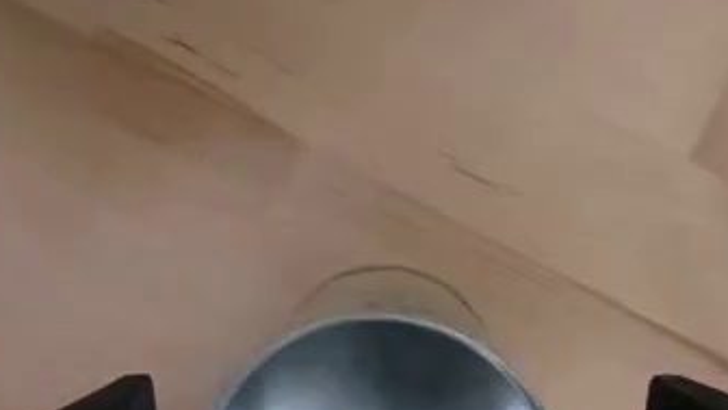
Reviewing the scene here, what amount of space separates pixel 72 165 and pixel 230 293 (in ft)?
0.214

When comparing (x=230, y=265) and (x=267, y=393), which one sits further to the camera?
(x=230, y=265)

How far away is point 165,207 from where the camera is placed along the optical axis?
0.729 feet

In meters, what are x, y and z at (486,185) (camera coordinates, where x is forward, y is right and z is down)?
(0.217, 0.037, -0.005)

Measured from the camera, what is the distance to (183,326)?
22.2 cm

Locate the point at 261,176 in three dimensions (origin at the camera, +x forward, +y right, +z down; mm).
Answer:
(220, -32, -8)

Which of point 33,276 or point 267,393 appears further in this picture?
point 33,276

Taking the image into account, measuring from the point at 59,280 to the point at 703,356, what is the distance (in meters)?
0.205

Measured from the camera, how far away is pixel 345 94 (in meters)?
0.219

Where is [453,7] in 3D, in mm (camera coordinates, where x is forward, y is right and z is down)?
(217, 26, -58)

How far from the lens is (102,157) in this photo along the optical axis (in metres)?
0.224

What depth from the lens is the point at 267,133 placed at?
0.220 metres

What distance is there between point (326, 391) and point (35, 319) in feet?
0.475

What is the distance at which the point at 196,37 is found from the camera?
0.222 meters

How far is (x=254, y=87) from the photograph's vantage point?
0.724 ft

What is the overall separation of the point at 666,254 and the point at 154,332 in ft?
0.530

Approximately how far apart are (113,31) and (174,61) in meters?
0.022

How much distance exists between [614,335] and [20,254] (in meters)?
0.191

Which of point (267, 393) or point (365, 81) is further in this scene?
point (365, 81)

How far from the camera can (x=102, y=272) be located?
8.80 inches

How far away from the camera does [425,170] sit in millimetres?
218
